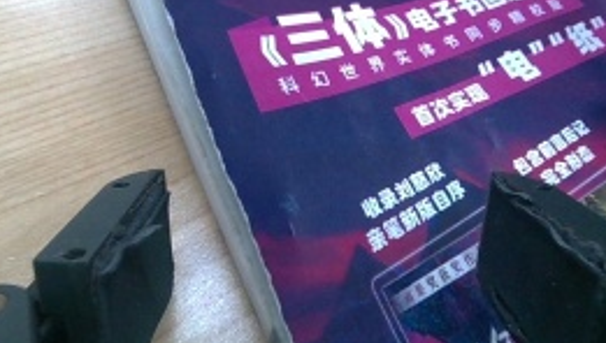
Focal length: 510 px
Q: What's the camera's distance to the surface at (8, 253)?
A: ~10.6 cm
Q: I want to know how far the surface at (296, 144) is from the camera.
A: ~11.5 cm
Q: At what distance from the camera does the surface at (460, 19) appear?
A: ~15.8 cm
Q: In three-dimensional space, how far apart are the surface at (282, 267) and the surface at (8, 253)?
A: ~6.0 cm
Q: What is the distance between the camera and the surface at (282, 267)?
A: ~9.8 cm
